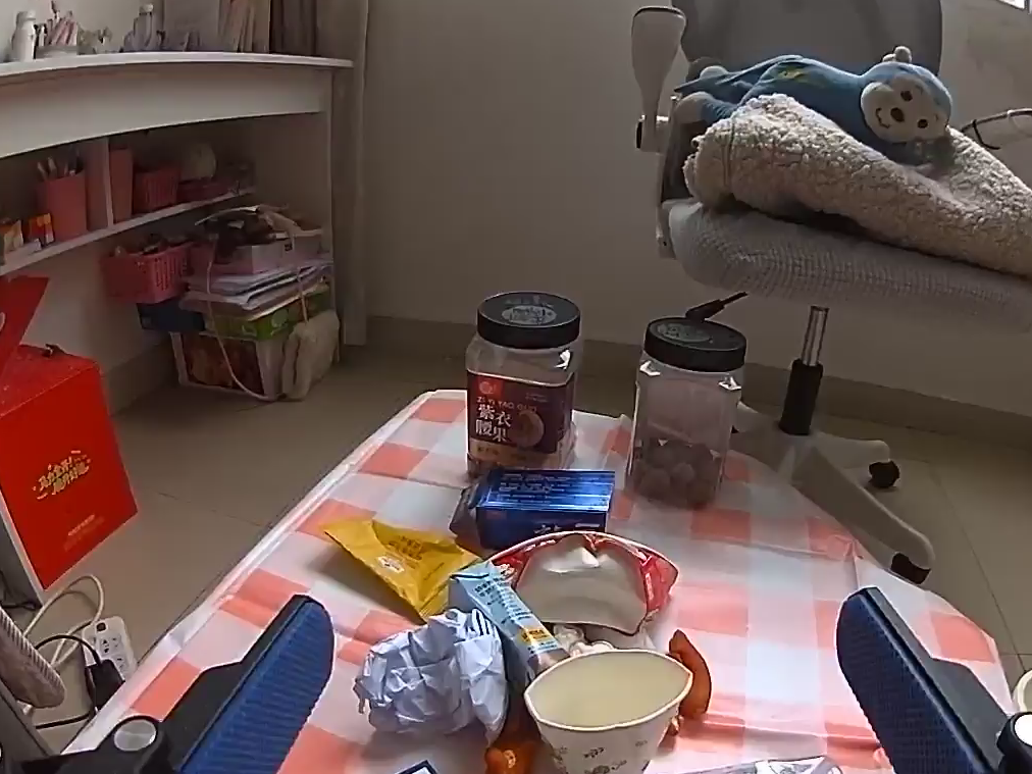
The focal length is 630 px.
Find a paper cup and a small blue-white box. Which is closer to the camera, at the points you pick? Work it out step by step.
Paper cup: at (601, 707), depth ≈ 31.0 cm
Small blue-white box: at (516, 505), depth ≈ 50.0 cm
Compare the depths: 31.0 < 50.0
Closer: paper cup
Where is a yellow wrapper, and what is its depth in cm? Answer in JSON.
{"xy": [414, 564], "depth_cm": 47.7}
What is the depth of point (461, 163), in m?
1.344
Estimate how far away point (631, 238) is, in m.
1.362
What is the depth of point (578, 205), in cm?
135.0
